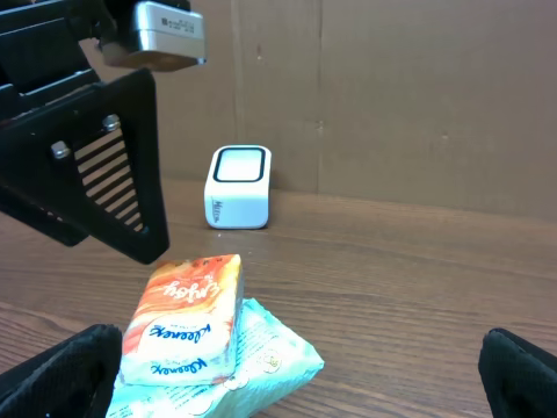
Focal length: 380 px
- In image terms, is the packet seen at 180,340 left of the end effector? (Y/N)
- Y
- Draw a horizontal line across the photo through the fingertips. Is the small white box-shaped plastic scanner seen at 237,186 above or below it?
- above
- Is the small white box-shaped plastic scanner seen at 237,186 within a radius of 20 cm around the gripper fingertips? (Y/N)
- N
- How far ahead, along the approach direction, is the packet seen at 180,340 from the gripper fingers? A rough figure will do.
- 6 cm
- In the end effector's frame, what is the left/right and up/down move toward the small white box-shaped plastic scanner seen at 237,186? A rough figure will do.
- left by 9 cm, down by 12 cm
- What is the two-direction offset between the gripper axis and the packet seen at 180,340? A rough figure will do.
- left by 6 cm, down by 6 cm
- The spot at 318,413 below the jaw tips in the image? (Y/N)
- Y
